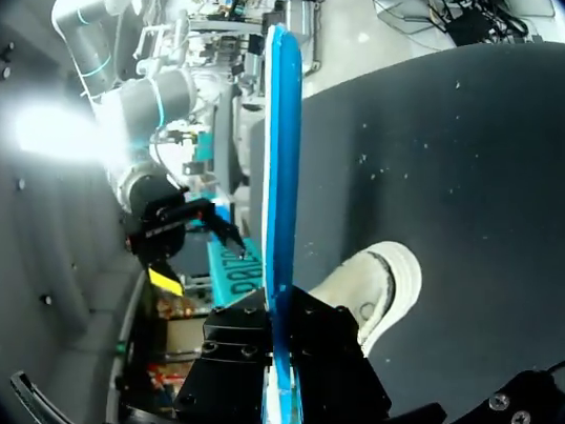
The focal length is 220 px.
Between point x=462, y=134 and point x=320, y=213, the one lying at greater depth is point x=320, y=213.
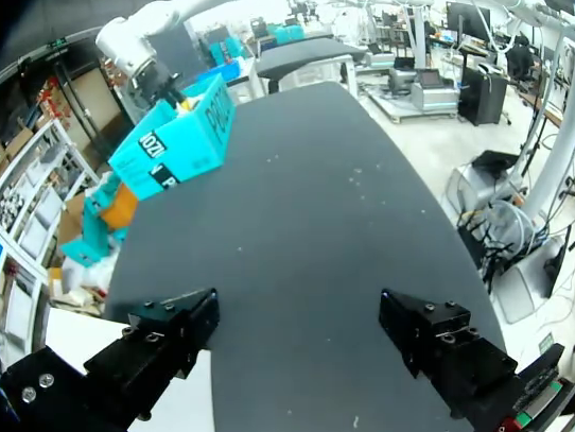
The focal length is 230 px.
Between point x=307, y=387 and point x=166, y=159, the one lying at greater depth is point x=166, y=159.
